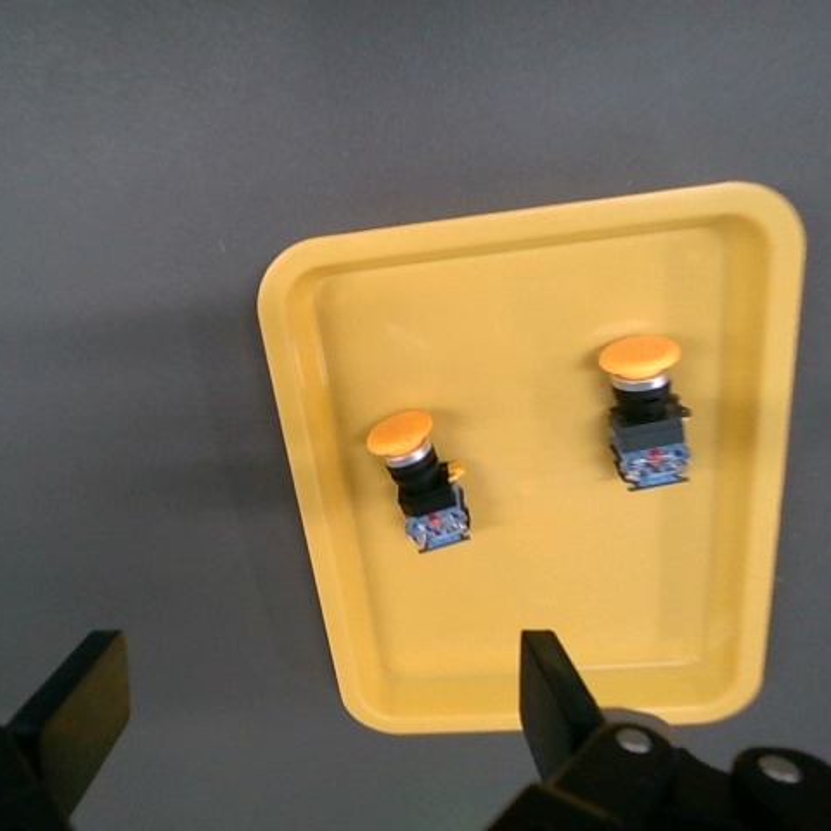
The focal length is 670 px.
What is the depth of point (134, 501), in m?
0.443
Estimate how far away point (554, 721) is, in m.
0.120
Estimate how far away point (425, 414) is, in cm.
38.4
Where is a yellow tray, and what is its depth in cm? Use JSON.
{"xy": [475, 321], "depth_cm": 37.0}
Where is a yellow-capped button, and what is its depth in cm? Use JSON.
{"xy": [639, 355], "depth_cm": 34.7}
